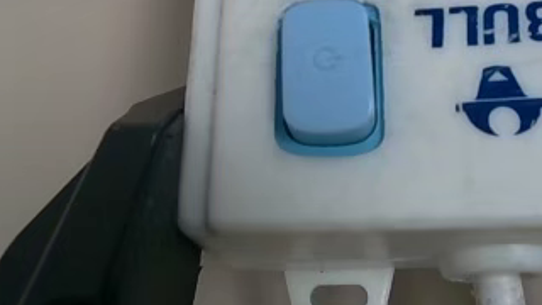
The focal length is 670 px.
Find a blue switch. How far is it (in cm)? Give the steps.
Pixel: (327, 73)
Endpoints: (329, 0), (329, 153)
Size in pixels = 153 - 0 = 153 px
Actual size ~ 1.8 cm
Distance = focal length * actual size / size in pixels = 670 * 1.8 / 153 = 7.9 cm
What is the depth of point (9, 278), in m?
0.062
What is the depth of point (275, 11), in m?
0.086
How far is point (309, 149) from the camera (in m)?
0.077
